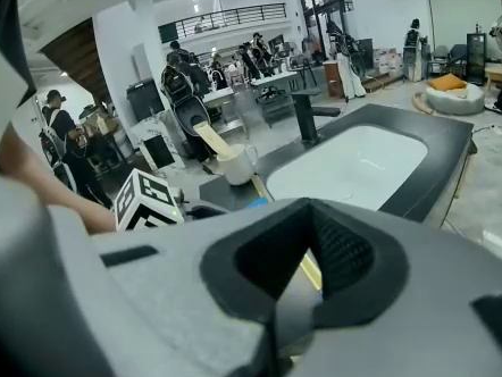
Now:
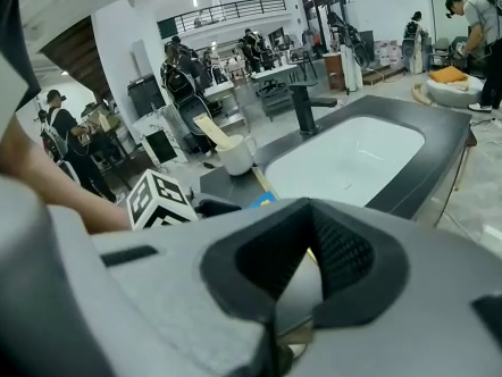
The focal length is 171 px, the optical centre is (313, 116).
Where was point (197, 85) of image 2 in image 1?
[195, 89]
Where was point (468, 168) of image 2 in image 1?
[468, 176]
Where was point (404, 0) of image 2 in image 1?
[404, 8]
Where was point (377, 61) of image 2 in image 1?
[376, 69]
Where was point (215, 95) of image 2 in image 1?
[214, 101]
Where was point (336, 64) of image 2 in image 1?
[335, 71]
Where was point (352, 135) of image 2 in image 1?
[354, 145]
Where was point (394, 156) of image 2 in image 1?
[397, 166]
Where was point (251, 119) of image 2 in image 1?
[250, 126]
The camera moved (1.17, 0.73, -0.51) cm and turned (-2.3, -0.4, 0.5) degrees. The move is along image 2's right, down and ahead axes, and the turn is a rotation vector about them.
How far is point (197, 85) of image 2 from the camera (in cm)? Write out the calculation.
In image 1: (195, 89)
Lens distortion: too large to triangulate
Estimated depth ~ 192.0 cm
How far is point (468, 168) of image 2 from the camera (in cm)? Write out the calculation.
In image 1: (468, 176)
Lens distortion: too large to triangulate
Estimated depth ~ 111.3 cm
